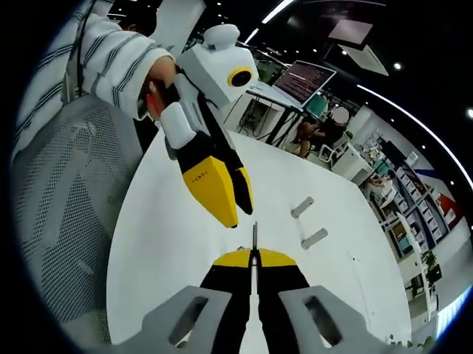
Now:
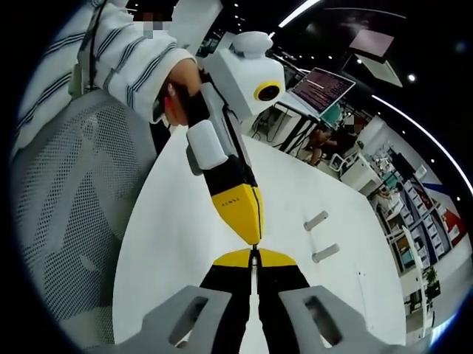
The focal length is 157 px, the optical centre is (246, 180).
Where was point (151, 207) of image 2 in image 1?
[139, 203]
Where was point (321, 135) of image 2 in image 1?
[309, 127]
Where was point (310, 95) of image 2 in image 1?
[292, 87]
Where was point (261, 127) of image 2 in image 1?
[248, 123]
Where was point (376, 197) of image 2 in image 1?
[368, 185]
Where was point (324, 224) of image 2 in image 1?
[310, 210]
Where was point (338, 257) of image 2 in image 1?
[328, 242]
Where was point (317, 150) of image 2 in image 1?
[305, 142]
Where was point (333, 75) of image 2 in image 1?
[315, 66]
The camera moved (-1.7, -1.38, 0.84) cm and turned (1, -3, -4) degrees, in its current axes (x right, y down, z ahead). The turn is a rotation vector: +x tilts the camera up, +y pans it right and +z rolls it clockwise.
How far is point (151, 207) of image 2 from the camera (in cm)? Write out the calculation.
In image 1: (139, 203)
Lens distortion: too large to triangulate
Depth ≈ 21.6 cm
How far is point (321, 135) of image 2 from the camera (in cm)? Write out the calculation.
In image 1: (309, 127)
Lens distortion: too large to triangulate
Depth ≈ 193.7 cm
